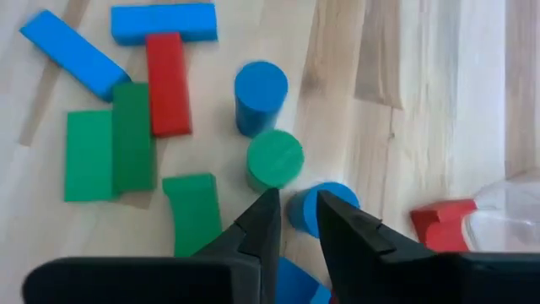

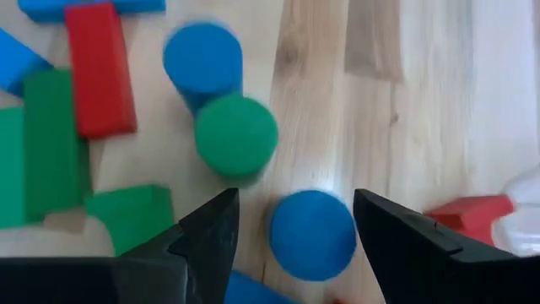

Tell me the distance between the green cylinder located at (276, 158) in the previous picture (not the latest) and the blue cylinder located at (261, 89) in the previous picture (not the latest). 4 centimeters
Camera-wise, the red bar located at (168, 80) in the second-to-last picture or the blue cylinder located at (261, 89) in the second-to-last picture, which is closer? the blue cylinder
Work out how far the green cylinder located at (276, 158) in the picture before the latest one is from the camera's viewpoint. 14 centimeters
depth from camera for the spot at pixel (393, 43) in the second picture 18 centimeters
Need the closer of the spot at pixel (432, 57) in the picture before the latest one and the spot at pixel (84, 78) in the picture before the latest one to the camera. the spot at pixel (84, 78) in the picture before the latest one
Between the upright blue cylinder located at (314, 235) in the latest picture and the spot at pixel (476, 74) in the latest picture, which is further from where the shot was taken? the spot at pixel (476, 74) in the latest picture
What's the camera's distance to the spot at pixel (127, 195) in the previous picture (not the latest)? 19 centimeters
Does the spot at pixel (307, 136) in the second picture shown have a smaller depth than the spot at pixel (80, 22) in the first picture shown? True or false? true
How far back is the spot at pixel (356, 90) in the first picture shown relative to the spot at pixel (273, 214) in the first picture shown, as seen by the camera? 13 centimeters
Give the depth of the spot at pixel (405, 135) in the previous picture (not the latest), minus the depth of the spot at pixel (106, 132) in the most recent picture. 7 centimeters
